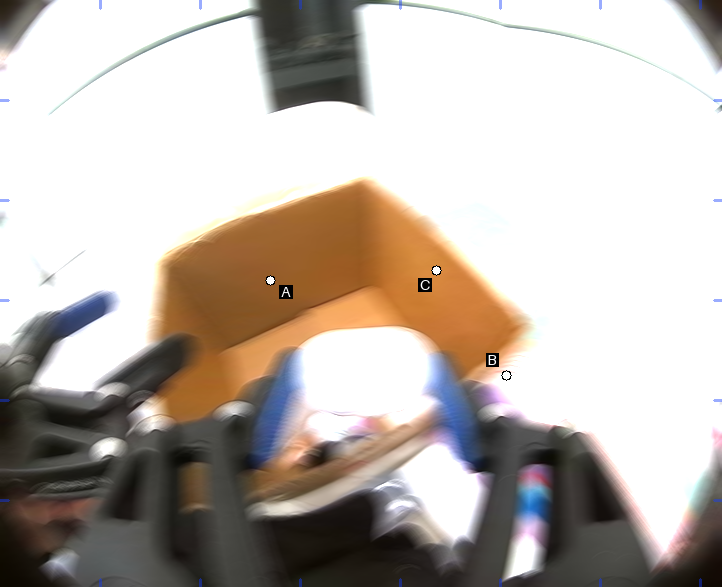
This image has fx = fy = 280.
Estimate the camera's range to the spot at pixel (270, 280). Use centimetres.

roughly 38.4 cm

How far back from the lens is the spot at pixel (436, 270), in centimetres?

roughly 30.1 cm

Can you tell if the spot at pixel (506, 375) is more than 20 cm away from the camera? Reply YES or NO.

YES

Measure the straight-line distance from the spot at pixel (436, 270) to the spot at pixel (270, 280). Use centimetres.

roughly 23.0 cm

